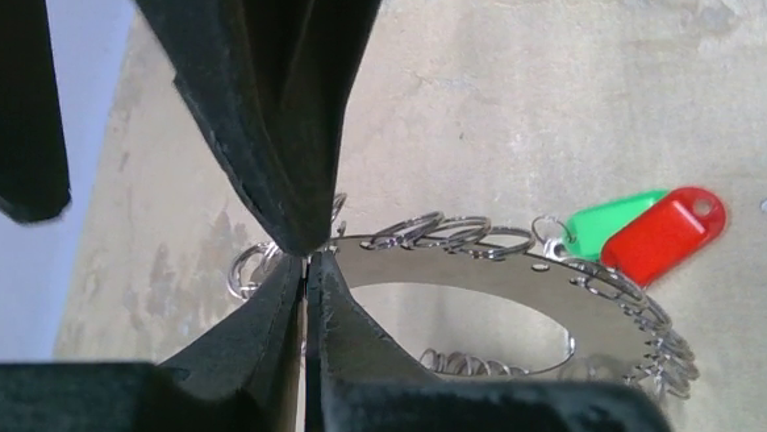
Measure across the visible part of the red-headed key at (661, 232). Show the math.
Real span: about 2.2 cm
Opposite edges: (646, 211), (682, 260)
Span in pixels = sqrt((682 - 646)^2 + (260 - 211)^2) = 61 px
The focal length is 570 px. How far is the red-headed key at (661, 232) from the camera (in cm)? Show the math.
Depth = focal length * real span / span in pixels = 570 * 2.2 / 61 = 20.6 cm
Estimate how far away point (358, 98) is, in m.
0.37
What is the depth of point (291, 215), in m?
0.10
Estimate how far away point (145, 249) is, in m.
0.50
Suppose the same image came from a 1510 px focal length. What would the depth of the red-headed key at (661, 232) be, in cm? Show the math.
Depth = focal length * real span / span in pixels = 1510 * 2.2 / 61 = 54.5 cm
